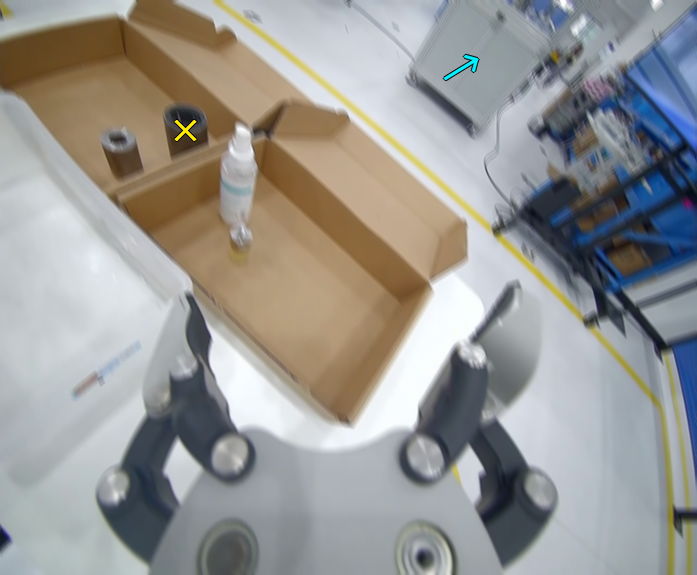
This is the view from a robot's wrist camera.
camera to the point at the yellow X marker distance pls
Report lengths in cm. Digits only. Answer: 31.6
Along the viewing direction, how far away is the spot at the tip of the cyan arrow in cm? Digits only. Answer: 221.3
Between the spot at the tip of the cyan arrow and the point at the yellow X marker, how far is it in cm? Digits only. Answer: 302.9
